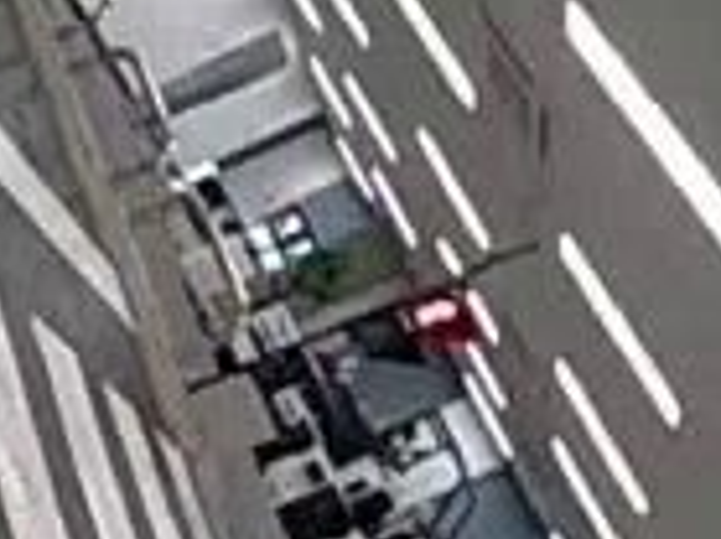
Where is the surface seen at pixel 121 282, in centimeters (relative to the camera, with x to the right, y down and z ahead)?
(-156.5, 8.9, 728.0)

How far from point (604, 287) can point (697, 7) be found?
2.95m

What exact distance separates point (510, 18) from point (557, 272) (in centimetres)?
193.9

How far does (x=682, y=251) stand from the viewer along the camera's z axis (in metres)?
5.38

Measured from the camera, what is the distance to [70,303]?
18.370 ft

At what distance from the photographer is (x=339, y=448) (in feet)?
32.25

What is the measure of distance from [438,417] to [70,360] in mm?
6061

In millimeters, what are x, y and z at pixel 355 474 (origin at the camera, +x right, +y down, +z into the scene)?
(-94, 1713, 9918)

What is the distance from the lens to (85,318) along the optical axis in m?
5.82

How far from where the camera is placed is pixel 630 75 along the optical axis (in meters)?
4.84

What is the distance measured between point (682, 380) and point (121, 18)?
4416 mm

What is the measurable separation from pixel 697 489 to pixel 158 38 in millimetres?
4538

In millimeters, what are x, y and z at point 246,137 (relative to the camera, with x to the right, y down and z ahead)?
(-852, -975, 8262)

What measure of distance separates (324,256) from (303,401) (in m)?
1.61

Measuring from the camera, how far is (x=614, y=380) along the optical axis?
7513mm

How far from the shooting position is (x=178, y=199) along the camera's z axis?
26.949 feet

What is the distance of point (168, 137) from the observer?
26.665 ft

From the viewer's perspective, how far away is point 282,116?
826.9 cm
